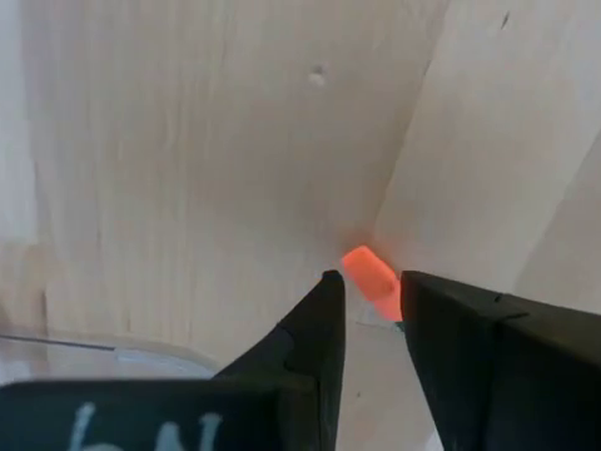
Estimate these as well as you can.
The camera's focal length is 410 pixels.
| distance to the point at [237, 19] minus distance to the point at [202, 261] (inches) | -1.2 |
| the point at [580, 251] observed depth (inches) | 4.4 |
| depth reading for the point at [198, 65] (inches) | 4.0 |
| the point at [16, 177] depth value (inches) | 4.7 |
